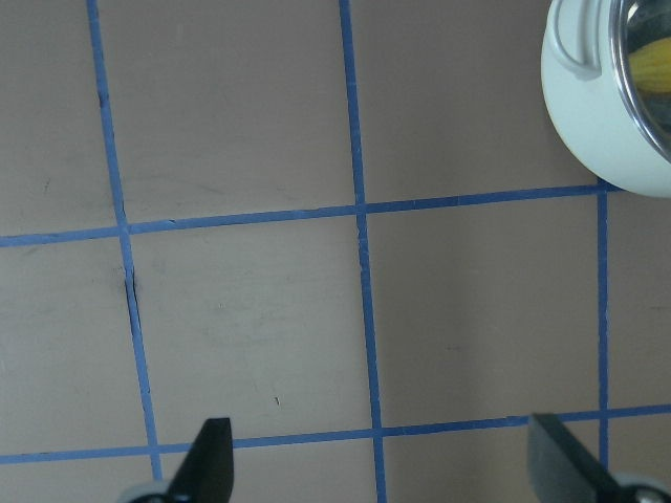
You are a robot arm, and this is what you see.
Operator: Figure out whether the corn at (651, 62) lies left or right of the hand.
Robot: right
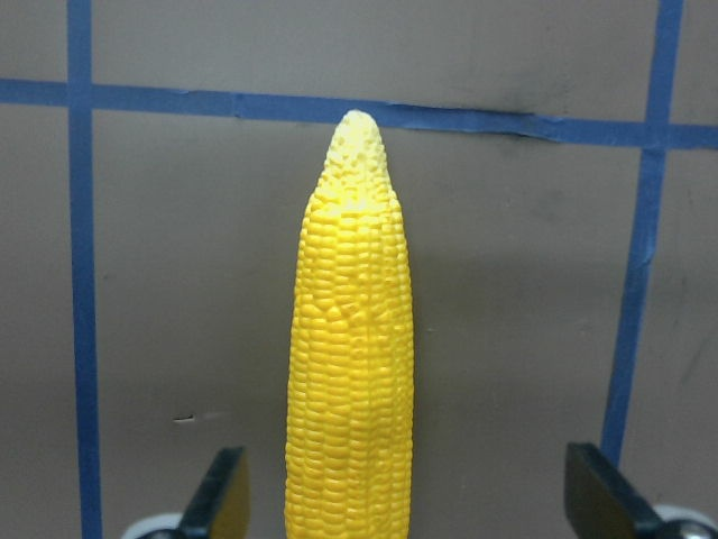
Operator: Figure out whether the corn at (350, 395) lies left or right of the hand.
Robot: left
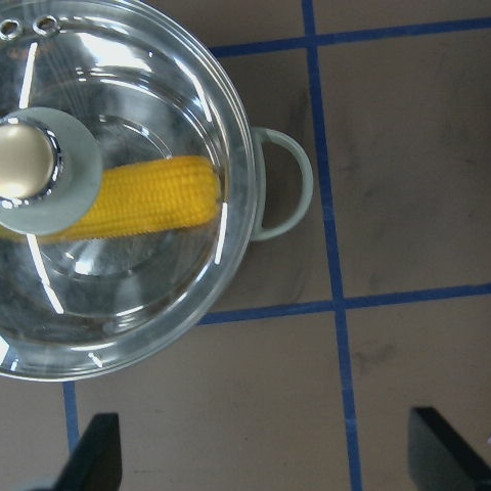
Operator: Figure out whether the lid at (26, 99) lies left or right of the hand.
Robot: left
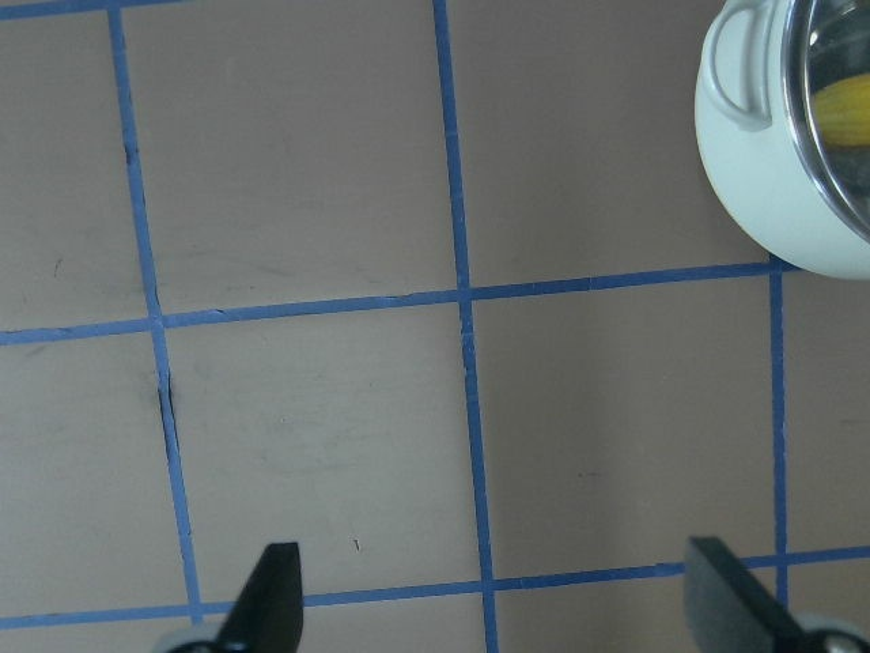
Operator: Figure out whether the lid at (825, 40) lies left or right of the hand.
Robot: right
